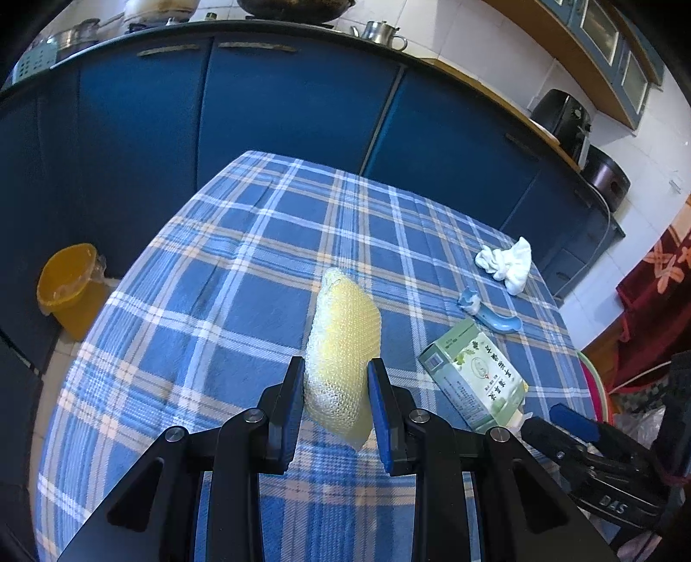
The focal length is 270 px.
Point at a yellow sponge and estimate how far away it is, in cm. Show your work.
Position in the image: (344, 340)
Edges: (305, 354), (368, 361)
Apparent size = sqrt((368 - 305)**2 + (361 - 354)**2) = 63 px
True size ~ 2.8 cm
Distance from the camera = focal length * true size / apparent size = 270 * 2.8 / 63 = 12.0 cm
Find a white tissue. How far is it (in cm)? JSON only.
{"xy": [509, 266], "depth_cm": 29.2}
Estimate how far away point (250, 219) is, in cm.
24.6
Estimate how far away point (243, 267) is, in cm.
20.2
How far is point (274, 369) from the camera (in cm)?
15.6
